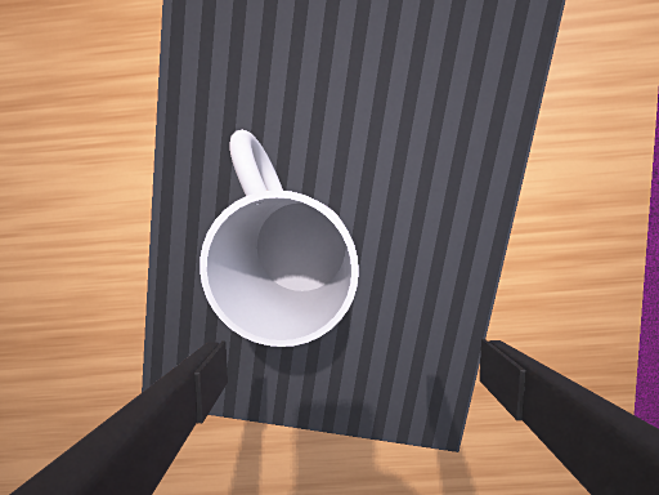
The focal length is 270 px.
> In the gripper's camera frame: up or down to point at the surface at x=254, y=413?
Down
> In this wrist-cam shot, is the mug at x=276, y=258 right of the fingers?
No
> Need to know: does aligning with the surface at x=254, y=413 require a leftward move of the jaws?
Yes
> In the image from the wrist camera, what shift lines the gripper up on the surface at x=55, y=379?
Left: 22.6 cm, down: 6.9 cm
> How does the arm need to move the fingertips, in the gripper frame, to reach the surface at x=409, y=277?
Right: 4.9 cm, up: 1.5 cm, forward: 8.6 cm
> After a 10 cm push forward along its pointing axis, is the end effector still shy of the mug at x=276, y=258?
No
